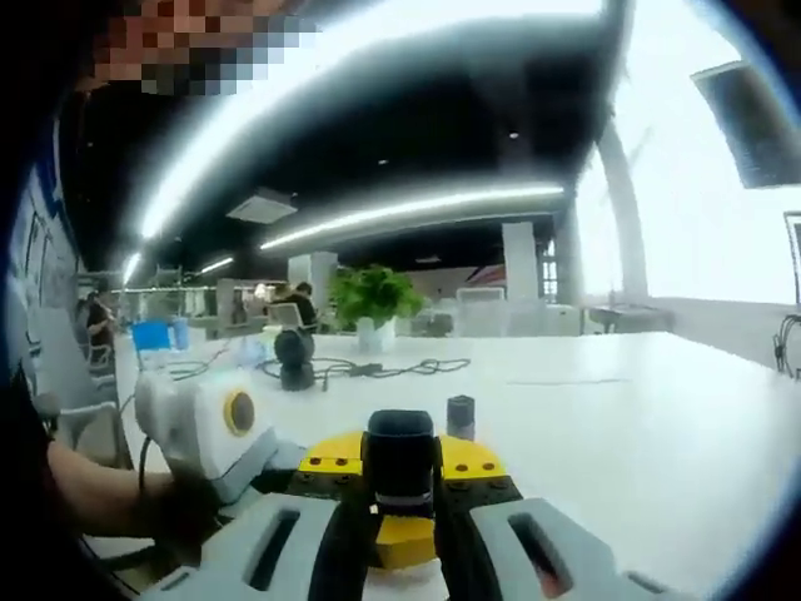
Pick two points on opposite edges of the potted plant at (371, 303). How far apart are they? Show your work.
Actual span ≈ 28.0 cm
Endpoints: (343, 327), (404, 276)
Span in the image = √((404 − 343)² + (327 − 276)²) = 80 px
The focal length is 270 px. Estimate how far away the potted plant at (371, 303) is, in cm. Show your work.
Distance = focal length × actual span ÷ span in the image = 270 × 28.0 ÷ 80 = 94.5 cm
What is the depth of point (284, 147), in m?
2.214
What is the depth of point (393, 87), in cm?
161.8
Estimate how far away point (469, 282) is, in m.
5.221
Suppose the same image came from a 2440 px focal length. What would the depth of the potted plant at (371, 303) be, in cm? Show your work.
Distance = focal length × actual span ÷ span in the image = 2440 × 28.0 ÷ 80 = 854.0 cm
